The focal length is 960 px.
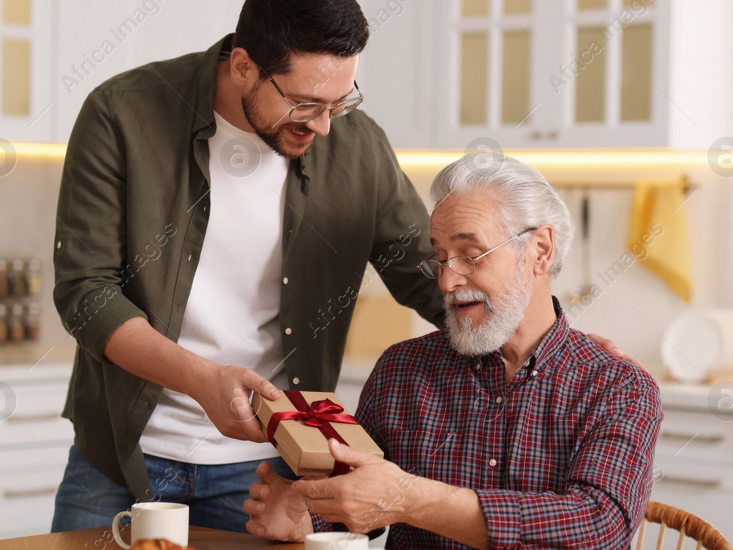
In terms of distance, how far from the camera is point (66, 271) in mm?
1701

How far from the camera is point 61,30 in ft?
11.4

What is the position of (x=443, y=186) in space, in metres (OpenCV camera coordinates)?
(0.14, -0.16, 1.73)

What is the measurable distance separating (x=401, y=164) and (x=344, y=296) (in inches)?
81.3

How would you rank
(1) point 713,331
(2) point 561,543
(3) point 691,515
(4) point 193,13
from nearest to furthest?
(2) point 561,543
(3) point 691,515
(1) point 713,331
(4) point 193,13

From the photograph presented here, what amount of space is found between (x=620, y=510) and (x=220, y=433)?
27.8 inches

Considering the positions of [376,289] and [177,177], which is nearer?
[177,177]

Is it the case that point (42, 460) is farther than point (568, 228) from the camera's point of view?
Yes

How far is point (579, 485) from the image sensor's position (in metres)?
1.44

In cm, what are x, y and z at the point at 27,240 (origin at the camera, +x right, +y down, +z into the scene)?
(-138, -14, 390)

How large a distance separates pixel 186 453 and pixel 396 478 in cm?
52

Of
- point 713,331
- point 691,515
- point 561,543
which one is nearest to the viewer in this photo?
point 561,543

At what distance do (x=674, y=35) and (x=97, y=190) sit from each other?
85.0 inches

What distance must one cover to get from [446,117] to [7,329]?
1.90 metres

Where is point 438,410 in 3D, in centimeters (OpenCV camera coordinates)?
(13, 24, 169)

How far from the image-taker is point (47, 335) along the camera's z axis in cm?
394

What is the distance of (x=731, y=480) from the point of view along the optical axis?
109 inches

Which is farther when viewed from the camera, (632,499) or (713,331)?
(713,331)

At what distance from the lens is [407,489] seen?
1.36m

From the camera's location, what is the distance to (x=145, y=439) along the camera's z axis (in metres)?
1.75

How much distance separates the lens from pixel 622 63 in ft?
10.7

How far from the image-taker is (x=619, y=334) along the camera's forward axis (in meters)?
3.60

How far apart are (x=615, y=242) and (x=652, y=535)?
1117 millimetres
